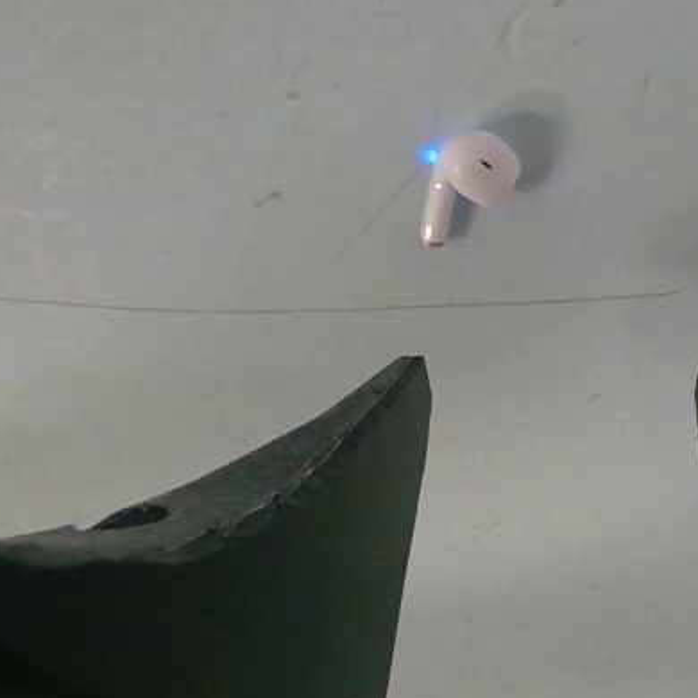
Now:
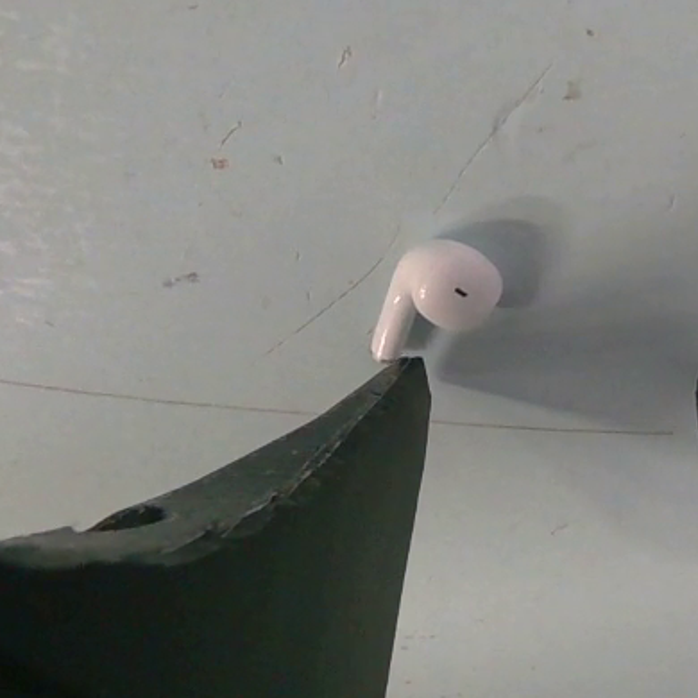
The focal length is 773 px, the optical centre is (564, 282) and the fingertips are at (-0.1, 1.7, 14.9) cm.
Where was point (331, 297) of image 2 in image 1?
[386, 198]
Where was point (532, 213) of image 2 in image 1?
[539, 103]
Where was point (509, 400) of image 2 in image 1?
[540, 272]
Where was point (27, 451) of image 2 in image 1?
[151, 370]
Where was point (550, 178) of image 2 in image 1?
[549, 71]
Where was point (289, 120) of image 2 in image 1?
[343, 52]
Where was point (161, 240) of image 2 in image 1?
[251, 166]
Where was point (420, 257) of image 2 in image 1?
[453, 145]
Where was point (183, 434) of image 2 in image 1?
[276, 340]
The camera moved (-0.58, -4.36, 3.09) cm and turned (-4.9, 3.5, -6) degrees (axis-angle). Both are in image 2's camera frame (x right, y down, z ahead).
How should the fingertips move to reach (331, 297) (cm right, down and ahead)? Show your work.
Match in image 1: (386, 198)
Lens distortion: small
Without the rotation = (386, 198) rotated by (4.9, -3.5, 6) degrees = (346, 107)
Parallax in y = 107 - 297 = -190 px
Pixels from centre = 107 - 282 = -175 px
Depth = (focal length * move down - pixels from centre * move ahead) / parallax = (773 * (-4.36) - (-175) * 3.09) / (-190) = (-3370.28 - (-540.75)) / (-190) = -2829.53 / (-190) = 14.9 cm
Right of the camera = (x - centre x) * depth / focal length = (331 - 564) * 14.9 / 773 = -4.5 cm
Down from the camera = (y - centre y) * depth / focal length = (297 - 282) * 14.9 / 773 = 0.3 cm
From the fingertips = (right, down, depth) - fingertips = (-4.5, 0.3, 14.9) - (-0.1, 1.7, 14.9) = (-4.4, -1.4, 0.0) cm
Between the fingers? maybe
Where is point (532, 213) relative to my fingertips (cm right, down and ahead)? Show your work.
Match in image 1: (539, 103)
Lens distortion: small
Without the rotation = (539, 103) rotated by (4.9, -3.5, 6) degrees = (513, 27)
Parallax in y = 27 - 213 = -186 px
Pixels from centre = 27 - 282 = -255 px
Depth = (focal length * move down - pixels from centre * move ahead) / parallax = (773 * (-4.36) - (-255) * 3.09) / (-186) = (-3370.28 - (-787.95)) / (-186) = -2582.33 / (-186) = 13.9 cm
Right of the camera = (x - centre x) * depth / focal length = (532 - 564) * 13.9 / 773 = -0.6 cm
Down from the camera = (y - centre y) * depth / focal length = (213 - 282) * 13.9 / 773 = -1.2 cm
From the fingertips = (right, down, depth) - fingertips = (-0.6, -1.2, 13.9) - (-0.1, 1.7, 14.9) = (-0.5, -2.9, -1.0) cm
Between the fingers? no
